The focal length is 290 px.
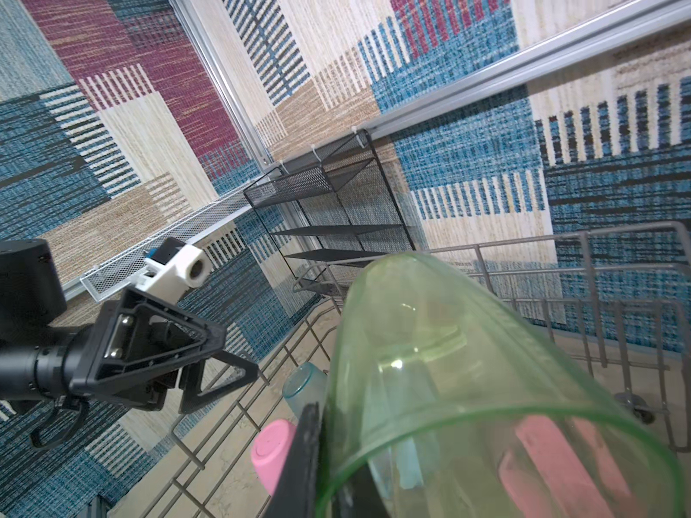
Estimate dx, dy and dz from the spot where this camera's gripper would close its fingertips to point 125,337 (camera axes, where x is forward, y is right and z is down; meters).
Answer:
(0.096, -0.143, 0.001)

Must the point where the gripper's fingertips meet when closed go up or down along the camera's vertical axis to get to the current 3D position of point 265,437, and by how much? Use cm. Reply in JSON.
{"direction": "down", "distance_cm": 16.4}

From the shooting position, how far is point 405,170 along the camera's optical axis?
55.4 centimetres

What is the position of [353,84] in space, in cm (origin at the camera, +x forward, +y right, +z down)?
(51.1, 1.3, -28.7)

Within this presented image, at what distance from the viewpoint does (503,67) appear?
13.39 inches

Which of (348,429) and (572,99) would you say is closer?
(348,429)

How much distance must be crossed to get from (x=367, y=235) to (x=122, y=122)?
60.2 centimetres

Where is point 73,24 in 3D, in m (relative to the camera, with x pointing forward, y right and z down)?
(0.548, -0.554, -0.448)

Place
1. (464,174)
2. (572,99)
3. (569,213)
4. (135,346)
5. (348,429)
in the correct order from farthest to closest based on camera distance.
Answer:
(464,174), (569,213), (572,99), (135,346), (348,429)

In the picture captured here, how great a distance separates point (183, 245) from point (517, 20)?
0.432 meters

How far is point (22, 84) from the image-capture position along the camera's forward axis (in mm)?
504

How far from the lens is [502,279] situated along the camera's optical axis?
1.792 feet

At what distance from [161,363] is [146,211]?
0.595 meters

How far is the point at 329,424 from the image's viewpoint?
72 millimetres

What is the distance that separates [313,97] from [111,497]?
0.941 m

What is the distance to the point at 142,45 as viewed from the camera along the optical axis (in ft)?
2.060

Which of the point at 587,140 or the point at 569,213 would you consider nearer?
the point at 587,140

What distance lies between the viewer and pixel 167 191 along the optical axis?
2.219 ft

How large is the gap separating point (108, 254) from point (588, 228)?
2.852ft

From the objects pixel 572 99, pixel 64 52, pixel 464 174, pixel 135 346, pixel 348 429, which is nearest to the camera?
pixel 348 429

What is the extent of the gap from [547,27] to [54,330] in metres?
0.552

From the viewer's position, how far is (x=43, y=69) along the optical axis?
522 mm

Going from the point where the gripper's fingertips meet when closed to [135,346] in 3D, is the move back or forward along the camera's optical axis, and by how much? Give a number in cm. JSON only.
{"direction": "forward", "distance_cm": 9.9}

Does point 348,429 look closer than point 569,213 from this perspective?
Yes

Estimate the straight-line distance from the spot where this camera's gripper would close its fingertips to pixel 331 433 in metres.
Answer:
0.026

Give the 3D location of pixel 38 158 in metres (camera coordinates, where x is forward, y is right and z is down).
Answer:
(0.523, -0.601, -0.184)

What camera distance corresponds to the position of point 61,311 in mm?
232
